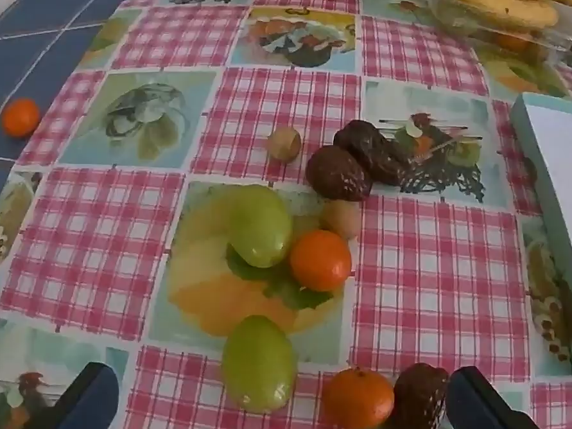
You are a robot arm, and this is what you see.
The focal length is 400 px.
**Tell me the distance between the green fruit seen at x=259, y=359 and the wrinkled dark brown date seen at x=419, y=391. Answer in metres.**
~0.084 m

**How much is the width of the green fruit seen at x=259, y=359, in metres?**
~0.037 m

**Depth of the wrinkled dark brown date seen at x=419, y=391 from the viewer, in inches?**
~7.3 in

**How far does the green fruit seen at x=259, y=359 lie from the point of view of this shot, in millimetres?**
~188 mm

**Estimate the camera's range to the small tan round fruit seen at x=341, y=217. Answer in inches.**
~9.4 in

